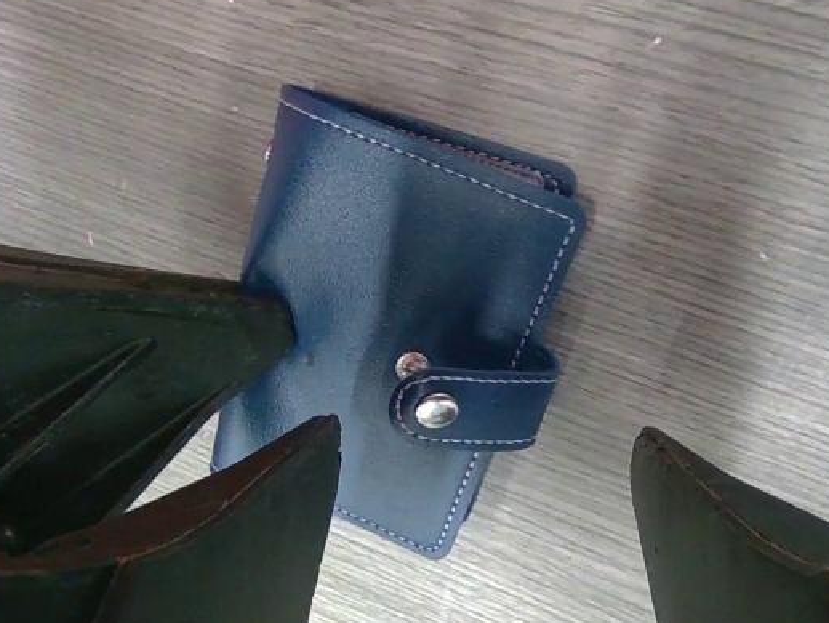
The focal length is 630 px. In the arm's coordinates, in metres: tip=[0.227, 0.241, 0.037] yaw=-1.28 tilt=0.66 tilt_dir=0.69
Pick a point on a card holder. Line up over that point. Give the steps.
Card holder: pixel (415, 242)
Going straight down, the gripper lands at: (482, 436)
Gap right in the picture ≈ -0.016 m
Gap up in the picture ≈ 0.044 m
Picture right, in the arm's axes = (cos(yaw), sin(yaw)) = (cos(-1.28), sin(-1.28)) = (0.287, -0.958)
Picture up, in the arm's axes = (-sin(yaw), cos(yaw)) = (0.958, 0.287)
Move = gap right × picture right + gap up × picture up = -0.016 × (0.287, -0.958) + 0.044 × (0.958, 0.287) = (0.038, 0.028) m
Target = tip + move = (0.227, 0.241) + (0.038, 0.028) = (0.265, 0.269) m
Distance to move = √(0.038² + 0.028²) = 0.047 m
Already lined up (within 0.02 m)? 0.047 ≥ 0.02, so no
